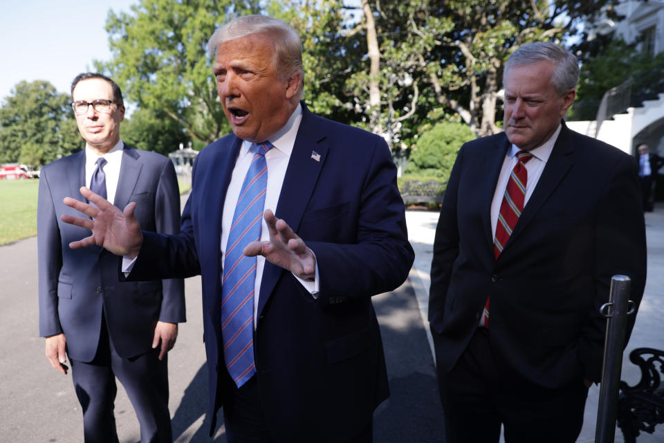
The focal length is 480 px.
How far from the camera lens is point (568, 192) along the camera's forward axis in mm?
2031

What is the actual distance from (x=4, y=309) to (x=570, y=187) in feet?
22.5

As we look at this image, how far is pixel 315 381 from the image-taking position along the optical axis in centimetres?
178

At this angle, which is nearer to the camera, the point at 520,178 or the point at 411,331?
the point at 520,178

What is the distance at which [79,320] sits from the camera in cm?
256

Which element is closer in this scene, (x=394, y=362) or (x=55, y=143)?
(x=394, y=362)

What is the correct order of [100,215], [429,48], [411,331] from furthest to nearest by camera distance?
[429,48] → [411,331] → [100,215]

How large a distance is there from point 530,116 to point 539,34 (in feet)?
57.6

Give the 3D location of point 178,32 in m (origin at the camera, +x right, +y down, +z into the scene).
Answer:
(-10.58, -13.01, 33.28)

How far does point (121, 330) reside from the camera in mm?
2570

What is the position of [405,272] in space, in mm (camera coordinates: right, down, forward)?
(266, 184, 1749)

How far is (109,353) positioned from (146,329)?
0.23m

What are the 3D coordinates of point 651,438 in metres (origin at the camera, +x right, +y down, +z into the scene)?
(2.04, 1.38, 3.09)

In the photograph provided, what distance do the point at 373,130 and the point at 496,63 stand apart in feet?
17.2

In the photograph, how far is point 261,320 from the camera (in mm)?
1740

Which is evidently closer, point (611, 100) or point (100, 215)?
point (100, 215)

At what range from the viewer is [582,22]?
65.8 feet

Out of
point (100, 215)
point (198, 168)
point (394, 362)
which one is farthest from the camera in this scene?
point (394, 362)

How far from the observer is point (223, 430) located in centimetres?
336

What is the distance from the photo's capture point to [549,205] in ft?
6.70

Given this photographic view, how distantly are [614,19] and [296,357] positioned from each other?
2396 cm

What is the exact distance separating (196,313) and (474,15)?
16.9 meters

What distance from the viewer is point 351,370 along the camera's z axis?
184cm
